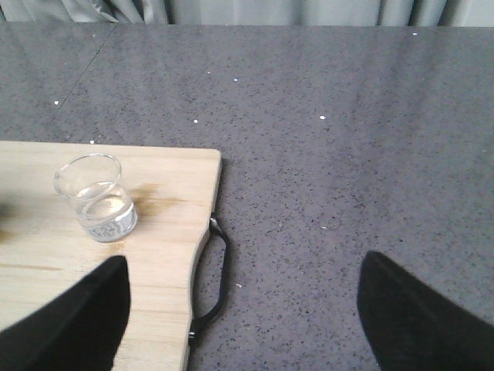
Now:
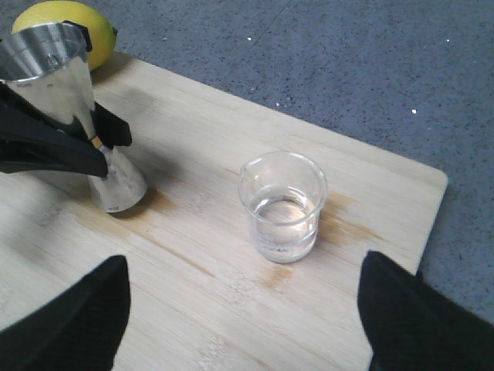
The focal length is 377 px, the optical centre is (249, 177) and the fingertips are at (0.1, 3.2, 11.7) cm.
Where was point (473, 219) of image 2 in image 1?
[245, 174]
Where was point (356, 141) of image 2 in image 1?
[154, 147]
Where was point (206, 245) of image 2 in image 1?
[49, 251]
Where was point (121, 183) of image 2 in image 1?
out of view
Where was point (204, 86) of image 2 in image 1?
[21, 142]
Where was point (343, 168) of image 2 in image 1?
[149, 167]
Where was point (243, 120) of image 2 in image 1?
[62, 157]
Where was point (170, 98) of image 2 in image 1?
out of view
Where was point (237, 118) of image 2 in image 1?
[56, 157]
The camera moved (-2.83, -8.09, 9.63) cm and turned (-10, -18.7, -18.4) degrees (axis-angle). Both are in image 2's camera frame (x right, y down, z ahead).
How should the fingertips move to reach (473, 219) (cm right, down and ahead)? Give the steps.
Match in image 1: (245, 174)
Lens distortion: small
With the camera's turn undone = (245, 174) rotated by (10, 18.7, 18.4) degrees = (384, 126)
Disparity in y = 126 - 219 = -93 px
Pixels from centre = 126 - 177 = -51 px
Depth = (focal length * move down - pixels from centre * move ahead) / disparity = (377 * (-8.09) - (-51) * 9.63) / (-93) = (-3049.93 - (-491.13)) / (-93) = -2558.8 / (-93) = 27.5 cm
Right of the camera ≈ 16.1 cm
Down from the camera ≈ 3.1 cm
From the fingertips = (right, down, depth) - fingertips = (16.1, 3.1, 27.5) - (0.1, 3.2, 11.7) = (16.0, -0.1, 15.8) cm
Would the fingertips close on that exact spot? no
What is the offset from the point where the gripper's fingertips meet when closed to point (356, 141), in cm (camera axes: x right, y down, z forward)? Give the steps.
Match in image 1: (154, 147)
Lens distortion: small
With the camera's turn undone = (154, 147) rotated by (10, 18.7, 18.4) degrees = (301, 72)
Disparity in y = 72 - 141 = -69 px
Pixels from centre = 72 - 177 = -105 px
Depth = (focal length * move down - pixels from centre * move ahead) / disparity = (377 * (-8.09) - (-105) * 9.63) / (-69) = (-3049.93 - (-1011.15)) / (-69) = -2038.78 / (-69) = 29.5 cm
Right of the camera = (x - centre x) * depth / focal length = (356 - 249) * 29.5 / 377 = 8.4 cm
Down from the camera = (y - centre y) * depth / focal length = (141 - 177) * 29.5 / 377 = -2.8 cm
From the fingertips = (right, down, depth) - fingertips = (8.4, -2.8, 29.5) - (0.1, 3.2, 11.7) = (8.3, -6.0, 17.8) cm
Would the fingertips close on that exact spot? no
